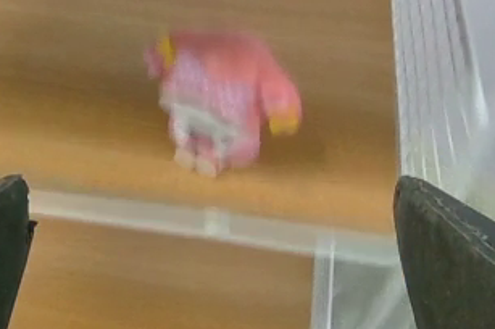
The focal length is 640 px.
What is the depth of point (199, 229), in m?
0.248
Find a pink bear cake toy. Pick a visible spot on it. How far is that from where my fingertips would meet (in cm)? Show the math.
Where the fingertips would meet: pixel (210, 191), depth: about 14.9 cm
Pink bear cake toy: pixel (226, 84), depth: about 21.4 cm
Forward = object depth - fingertip depth = 21.4 - 14.9 = 6.5 cm
Right of the fingertips: about 0.3 cm
Down from the fingertips: about -2.8 cm
Total distance = sqrt(forward^2 + right^2 + down^2) = sqrt(6.5^2 + 0.3^2 + (-2.8)^2) = 7.1 cm
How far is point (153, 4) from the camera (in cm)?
32.3
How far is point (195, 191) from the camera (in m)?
0.248
